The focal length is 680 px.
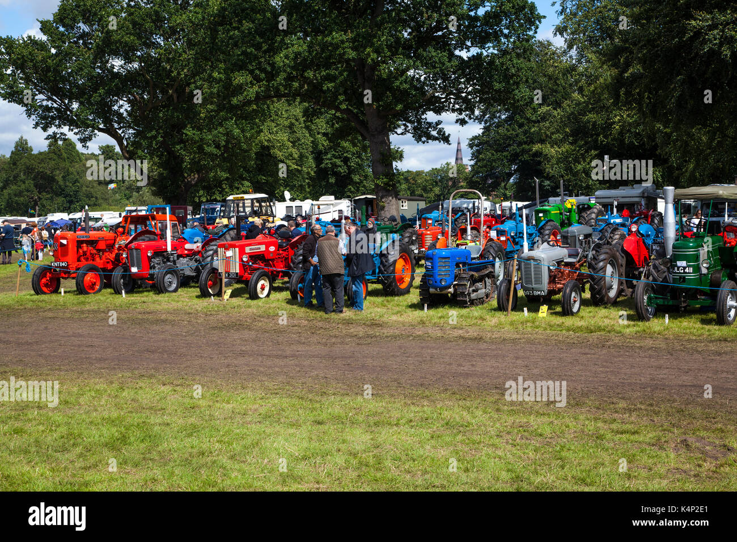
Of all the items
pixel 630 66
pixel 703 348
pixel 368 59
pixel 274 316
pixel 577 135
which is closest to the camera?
pixel 703 348

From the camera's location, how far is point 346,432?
6.46 metres

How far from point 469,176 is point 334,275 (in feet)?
172

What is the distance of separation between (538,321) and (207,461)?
8.00 metres

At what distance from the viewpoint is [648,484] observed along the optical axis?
16.8 feet

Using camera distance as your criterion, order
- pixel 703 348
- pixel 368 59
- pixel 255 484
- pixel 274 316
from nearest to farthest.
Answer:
1. pixel 255 484
2. pixel 703 348
3. pixel 274 316
4. pixel 368 59

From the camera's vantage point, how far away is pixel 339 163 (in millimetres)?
62562

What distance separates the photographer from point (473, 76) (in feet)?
85.6

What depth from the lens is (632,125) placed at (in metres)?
34.7

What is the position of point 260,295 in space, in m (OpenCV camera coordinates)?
(-2.58, 0.58, 16.27)

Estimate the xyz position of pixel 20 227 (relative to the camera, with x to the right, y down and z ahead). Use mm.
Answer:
(-26066, -3293, 50938)

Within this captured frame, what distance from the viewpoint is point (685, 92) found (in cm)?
1745

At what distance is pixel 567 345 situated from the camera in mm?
10602

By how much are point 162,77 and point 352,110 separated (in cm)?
1494

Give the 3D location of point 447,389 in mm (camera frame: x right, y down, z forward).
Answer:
(949, 1428, 8211)

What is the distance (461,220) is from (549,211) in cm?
315

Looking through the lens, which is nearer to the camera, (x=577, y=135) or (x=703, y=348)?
(x=703, y=348)

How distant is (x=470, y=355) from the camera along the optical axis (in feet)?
33.3

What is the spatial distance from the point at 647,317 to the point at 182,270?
1158 centimetres

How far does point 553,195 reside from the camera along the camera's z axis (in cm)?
5606

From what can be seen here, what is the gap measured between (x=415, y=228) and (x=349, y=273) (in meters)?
7.68

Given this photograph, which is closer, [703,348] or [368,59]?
[703,348]

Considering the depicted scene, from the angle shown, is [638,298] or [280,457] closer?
[280,457]
